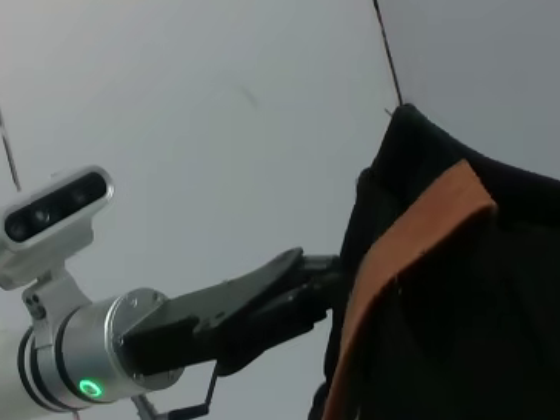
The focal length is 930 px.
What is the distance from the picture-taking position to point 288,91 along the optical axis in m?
0.999

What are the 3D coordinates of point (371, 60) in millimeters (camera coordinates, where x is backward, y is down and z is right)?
(-1040, -166, 102)

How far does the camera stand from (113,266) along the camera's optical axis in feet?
2.982

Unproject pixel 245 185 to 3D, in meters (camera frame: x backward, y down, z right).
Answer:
(-0.970, -0.026, -0.036)

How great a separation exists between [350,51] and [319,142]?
11.0cm

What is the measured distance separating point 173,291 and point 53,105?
0.706ft

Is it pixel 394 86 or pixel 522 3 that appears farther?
pixel 394 86

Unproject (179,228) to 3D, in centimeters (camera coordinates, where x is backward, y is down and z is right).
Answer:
(-93.9, 1.9, -10.2)

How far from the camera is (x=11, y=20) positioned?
0.899m

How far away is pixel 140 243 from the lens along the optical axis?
0.922 m

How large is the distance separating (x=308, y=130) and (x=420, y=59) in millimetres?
139

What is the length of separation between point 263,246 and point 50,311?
454mm

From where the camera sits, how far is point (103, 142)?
3.016 ft

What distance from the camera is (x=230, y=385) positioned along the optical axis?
940mm

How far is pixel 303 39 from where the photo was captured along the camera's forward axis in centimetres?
101.3

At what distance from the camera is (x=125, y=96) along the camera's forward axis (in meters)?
0.933

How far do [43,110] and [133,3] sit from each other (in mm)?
144

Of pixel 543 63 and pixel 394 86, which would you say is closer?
pixel 543 63

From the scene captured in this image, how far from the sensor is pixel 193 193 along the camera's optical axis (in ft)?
3.109

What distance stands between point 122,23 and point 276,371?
1.266ft
